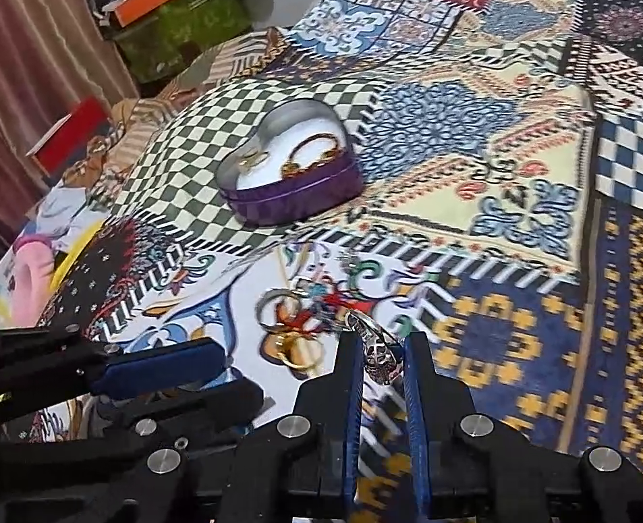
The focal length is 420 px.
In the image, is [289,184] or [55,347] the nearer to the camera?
[55,347]

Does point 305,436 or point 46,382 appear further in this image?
point 46,382

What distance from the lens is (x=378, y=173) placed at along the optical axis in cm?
27.9

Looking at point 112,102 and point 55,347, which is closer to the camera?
point 55,347

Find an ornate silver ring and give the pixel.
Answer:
(379, 350)

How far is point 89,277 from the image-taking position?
29.2cm

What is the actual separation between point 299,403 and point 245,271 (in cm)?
13.2

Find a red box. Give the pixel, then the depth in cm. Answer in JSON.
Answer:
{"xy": [70, 131], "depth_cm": 107.2}

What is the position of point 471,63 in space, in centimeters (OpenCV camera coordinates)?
(13.2, -17.9, 32.7)

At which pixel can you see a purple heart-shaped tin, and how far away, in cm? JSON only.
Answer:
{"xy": [293, 199], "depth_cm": 26.1}

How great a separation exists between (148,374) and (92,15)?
75.93 inches

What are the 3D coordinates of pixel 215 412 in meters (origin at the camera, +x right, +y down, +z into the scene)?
(-0.038, 0.053, 0.137)

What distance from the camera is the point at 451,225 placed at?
195 mm

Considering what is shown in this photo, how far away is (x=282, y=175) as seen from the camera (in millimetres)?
266

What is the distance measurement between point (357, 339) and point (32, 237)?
834mm

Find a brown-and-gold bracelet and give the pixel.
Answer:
[314, 154]

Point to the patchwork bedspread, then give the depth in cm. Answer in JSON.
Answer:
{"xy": [625, 235], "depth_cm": 17.6}

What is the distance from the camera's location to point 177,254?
11.45 inches

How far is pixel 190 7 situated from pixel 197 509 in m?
1.727

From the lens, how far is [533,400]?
129 mm

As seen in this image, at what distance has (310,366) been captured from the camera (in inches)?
6.58

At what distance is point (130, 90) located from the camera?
166.3 centimetres
